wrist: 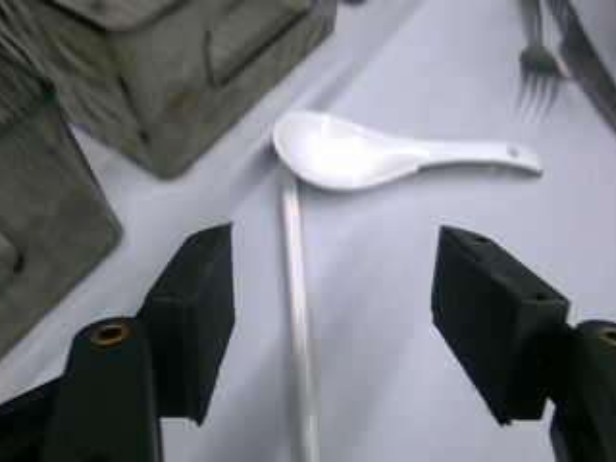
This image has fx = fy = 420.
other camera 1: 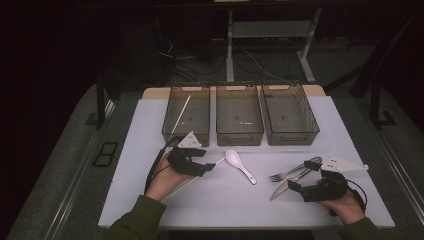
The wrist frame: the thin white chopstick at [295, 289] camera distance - 172 mm
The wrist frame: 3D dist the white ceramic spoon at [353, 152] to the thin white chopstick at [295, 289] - 73 mm
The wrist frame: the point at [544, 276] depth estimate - 184 mm
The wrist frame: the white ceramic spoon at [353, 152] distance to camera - 200 mm
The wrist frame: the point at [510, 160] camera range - 201 mm
